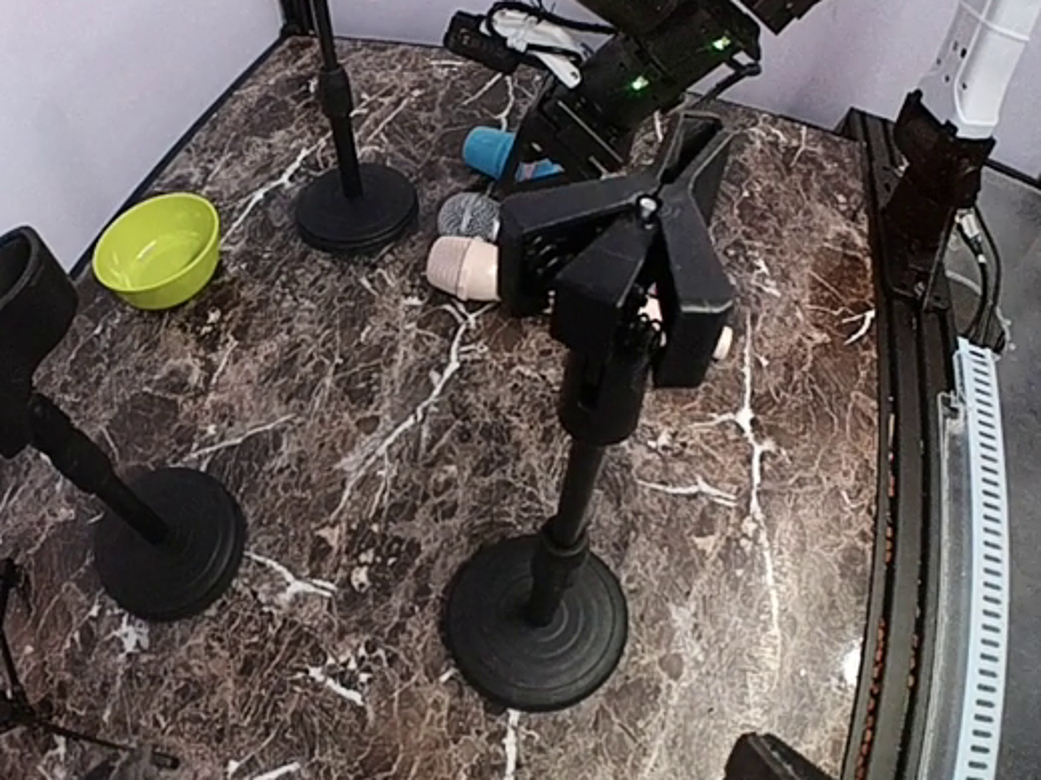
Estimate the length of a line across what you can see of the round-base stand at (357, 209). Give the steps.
Actual size ≈ 10.6 cm
Edges: (295, 218), (416, 201)
Size in pixels = √((416 − 295)² + (218 − 201)²) = 122 px
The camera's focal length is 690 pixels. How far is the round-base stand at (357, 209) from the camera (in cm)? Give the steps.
Depth = focal length × actual size ÷ size in pixels = 690 × 10.6 ÷ 122 = 60.0 cm
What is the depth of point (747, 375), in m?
0.480
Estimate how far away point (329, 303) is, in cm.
53.9
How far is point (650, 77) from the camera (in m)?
0.370
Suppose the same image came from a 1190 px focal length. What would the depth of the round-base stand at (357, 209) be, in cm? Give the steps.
Depth = focal length × actual size ÷ size in pixels = 1190 × 10.6 ÷ 122 = 103.4 cm
